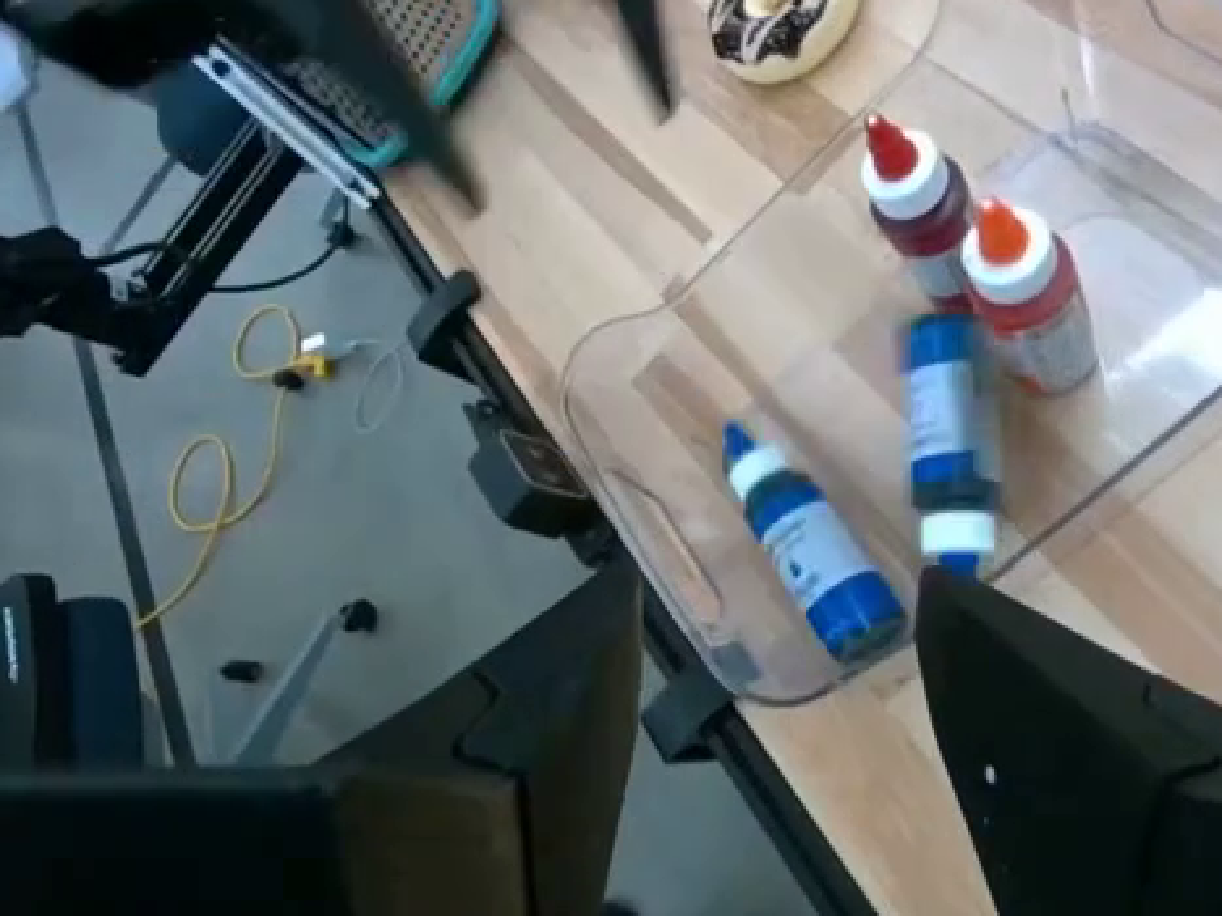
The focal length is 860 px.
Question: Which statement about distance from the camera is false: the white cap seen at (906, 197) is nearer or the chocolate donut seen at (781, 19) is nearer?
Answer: the chocolate donut is nearer

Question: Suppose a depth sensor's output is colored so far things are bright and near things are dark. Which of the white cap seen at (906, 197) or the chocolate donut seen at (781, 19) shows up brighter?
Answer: the chocolate donut

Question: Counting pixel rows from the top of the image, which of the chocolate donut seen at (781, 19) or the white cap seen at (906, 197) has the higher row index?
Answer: the white cap

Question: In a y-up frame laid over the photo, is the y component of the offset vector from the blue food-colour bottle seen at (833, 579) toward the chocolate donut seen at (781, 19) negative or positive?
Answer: positive

